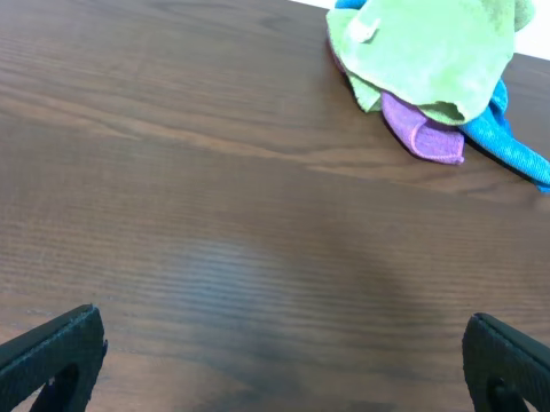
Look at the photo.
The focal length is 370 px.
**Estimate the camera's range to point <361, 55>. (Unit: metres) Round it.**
0.37 m

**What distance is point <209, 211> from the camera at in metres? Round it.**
0.27 m

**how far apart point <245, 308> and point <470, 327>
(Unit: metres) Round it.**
0.16 m

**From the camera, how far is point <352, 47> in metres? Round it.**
0.38 m

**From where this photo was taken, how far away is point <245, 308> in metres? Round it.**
0.23 m

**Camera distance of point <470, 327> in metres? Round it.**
0.09 m

